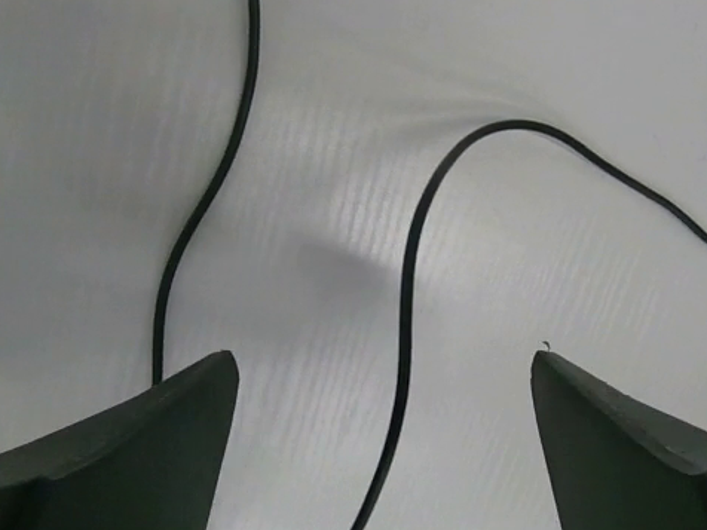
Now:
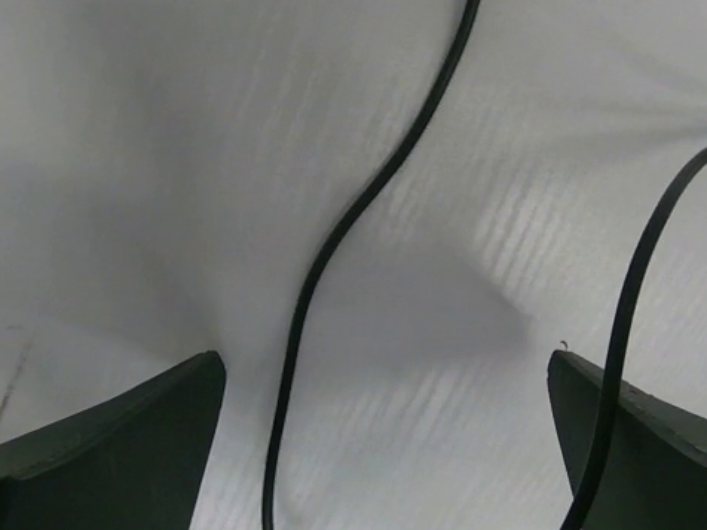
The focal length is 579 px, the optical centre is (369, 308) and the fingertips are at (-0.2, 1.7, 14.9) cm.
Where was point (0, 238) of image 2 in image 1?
out of view
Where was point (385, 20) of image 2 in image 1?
[187, 71]
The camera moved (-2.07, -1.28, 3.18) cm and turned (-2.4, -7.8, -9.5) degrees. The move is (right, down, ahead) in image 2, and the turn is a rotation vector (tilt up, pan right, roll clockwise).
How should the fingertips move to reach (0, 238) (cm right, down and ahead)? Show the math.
Same point in image 1: out of view, so can't triangulate
Depth ≈ 13.9 cm
Right of the camera = (x - centre x) · depth / focal length = (0 - 369) · 13.9 / 579 = -8.9 cm
Down from the camera = (y - centre y) · depth / focal length = (238 - 308) · 13.9 / 579 = -1.7 cm
Offset = (right, down, depth) - fingertips = (-8.9, -1.7, 13.9) - (-0.2, 1.7, 14.9) = (-8.7, -3.4, -1.0) cm
Between the fingers? no
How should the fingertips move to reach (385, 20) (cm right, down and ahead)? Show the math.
Same point in image 1: (187, 71)
Lens distortion: small
With the camera's turn undone = (187, 71) rotated by (2.4, 7.8, 9.5) degrees = (310, 29)
Parallax in x = 310 - 385 = -75 px
Pixels from centre = 310 - 369 = -59 px
Depth = (focal length · move right - pixels from centre · move ahead) / parallax = (579 · (-2.07) - (-59) · 3.18) / (-75) = (-1198.53 - (-187.62)) / (-75) = -1010.91 / (-75) = 13.5 cm
Right of the camera = (x - centre x) · depth / focal length = (385 - 369) · 13.5 / 579 = 0.4 cm
Down from the camera = (y - centre y) · depth / focal length = (20 - 308) · 13.5 / 579 = -6.7 cm
Offset = (right, down, depth) - fingertips = (0.4, -6.7, 13.5) - (-0.2, 1.7, 14.9) = (0.6, -8.4, -1.4) cm
Between the fingers? no
